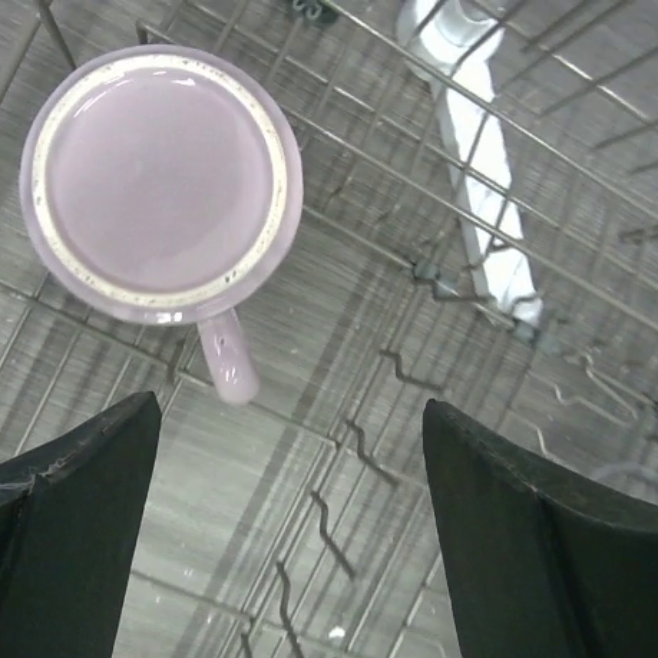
the mug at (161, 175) sideways distance from gripper	left: 0.048m
fingertip approach offset of the mug	0.096m
